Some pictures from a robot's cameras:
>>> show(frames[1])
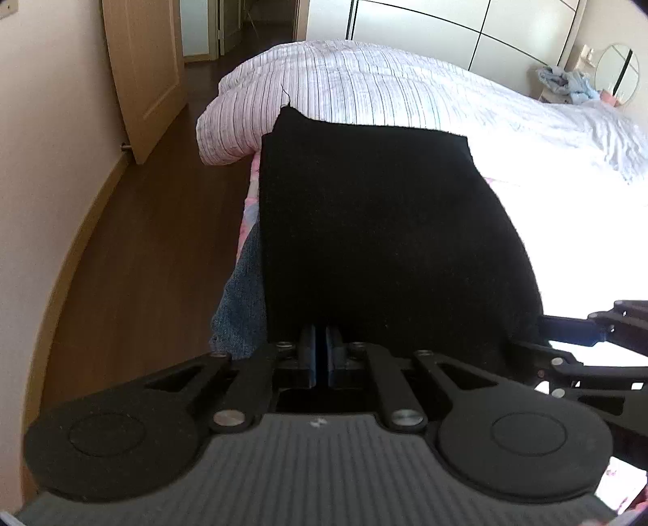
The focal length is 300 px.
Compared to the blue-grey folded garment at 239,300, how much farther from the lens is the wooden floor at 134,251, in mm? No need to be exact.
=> 812 mm
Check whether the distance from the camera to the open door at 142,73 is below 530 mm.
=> nope
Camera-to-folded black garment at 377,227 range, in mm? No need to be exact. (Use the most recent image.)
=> 192 mm
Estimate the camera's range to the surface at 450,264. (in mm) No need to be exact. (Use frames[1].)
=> 188 mm
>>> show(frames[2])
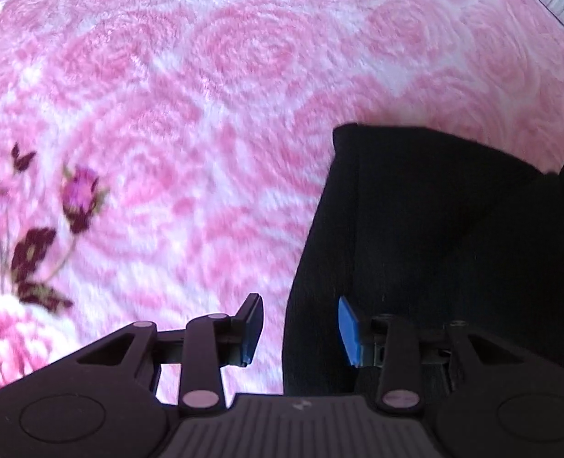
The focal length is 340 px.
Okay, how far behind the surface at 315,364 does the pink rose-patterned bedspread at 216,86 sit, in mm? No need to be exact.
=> 60 mm
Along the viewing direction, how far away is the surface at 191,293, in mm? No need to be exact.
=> 219 mm
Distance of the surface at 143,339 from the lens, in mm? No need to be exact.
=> 88 mm
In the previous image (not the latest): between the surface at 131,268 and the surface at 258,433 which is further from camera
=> the surface at 131,268
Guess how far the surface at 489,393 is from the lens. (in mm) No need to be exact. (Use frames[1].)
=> 65 mm
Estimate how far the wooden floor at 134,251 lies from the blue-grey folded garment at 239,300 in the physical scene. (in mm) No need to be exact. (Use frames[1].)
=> 1039 mm
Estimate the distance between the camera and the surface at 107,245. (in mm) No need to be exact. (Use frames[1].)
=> 984 mm
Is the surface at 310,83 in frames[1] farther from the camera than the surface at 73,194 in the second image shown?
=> yep
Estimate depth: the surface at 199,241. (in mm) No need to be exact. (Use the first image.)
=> 1048 mm
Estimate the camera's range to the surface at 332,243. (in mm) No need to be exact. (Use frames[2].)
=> 210 mm
